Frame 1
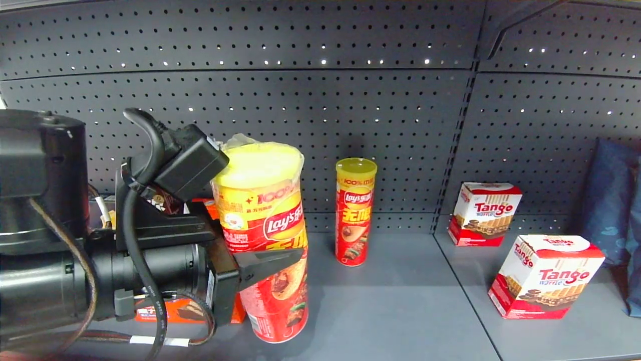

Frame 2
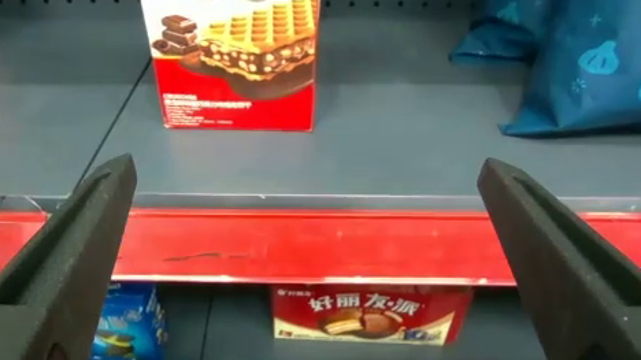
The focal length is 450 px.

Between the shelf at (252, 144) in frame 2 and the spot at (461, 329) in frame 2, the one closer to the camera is the shelf at (252, 144) in frame 2.
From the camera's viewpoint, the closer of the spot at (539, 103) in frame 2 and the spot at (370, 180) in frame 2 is the spot at (370, 180) in frame 2.
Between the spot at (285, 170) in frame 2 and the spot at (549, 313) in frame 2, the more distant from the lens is the spot at (285, 170) in frame 2.
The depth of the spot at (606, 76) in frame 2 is 27.5cm.
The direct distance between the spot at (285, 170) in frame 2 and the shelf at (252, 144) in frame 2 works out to 3.2cm.
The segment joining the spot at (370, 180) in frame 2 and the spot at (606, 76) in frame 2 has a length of 14.9cm.
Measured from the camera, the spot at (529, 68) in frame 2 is 39.0cm away.
